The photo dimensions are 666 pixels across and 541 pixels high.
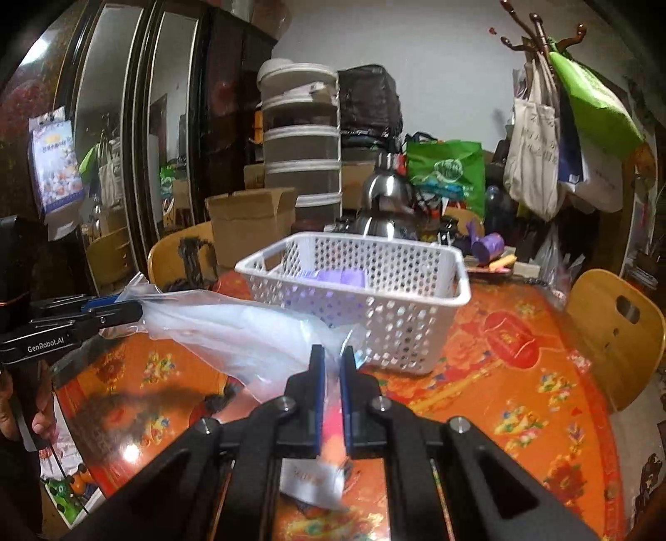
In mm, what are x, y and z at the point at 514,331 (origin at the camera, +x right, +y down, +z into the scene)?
(333, 81, 369)

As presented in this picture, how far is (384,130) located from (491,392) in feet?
3.467

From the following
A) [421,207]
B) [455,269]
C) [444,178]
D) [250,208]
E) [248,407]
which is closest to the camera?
[248,407]

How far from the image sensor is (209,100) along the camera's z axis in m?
0.823

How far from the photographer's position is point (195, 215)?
0.967 m

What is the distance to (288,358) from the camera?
0.154 meters

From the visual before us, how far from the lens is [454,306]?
0.755 ft

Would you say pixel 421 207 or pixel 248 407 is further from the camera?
pixel 421 207

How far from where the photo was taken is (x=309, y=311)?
0.307m

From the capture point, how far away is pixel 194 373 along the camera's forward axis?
31.2 cm

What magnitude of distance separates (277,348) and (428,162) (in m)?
1.145

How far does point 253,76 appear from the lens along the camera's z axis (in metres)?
1.019

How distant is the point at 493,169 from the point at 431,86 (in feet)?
1.997

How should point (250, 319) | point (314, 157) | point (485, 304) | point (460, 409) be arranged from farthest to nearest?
point (314, 157) > point (485, 304) > point (460, 409) > point (250, 319)

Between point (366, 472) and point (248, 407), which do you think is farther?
point (248, 407)

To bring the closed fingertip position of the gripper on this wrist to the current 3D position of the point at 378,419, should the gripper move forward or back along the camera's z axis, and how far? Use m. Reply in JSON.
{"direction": "back", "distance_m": 0.057}

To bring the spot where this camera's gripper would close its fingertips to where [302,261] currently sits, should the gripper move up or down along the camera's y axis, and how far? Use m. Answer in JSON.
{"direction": "up", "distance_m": 0.083}

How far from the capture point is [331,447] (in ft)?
0.603

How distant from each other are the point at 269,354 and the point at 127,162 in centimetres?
93.4

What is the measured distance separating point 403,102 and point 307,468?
62.14 inches

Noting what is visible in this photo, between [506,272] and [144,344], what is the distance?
0.794 metres

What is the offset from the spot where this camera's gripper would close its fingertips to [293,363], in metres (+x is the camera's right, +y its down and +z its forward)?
(-0.024, 0.012, 0.025)

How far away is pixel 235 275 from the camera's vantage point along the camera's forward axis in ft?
2.020

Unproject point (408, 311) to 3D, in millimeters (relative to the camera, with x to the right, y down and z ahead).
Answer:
(82, 27, 255)

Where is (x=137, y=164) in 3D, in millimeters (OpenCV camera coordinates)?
(-690, -435, 642)

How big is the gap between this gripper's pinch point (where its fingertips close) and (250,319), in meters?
0.070
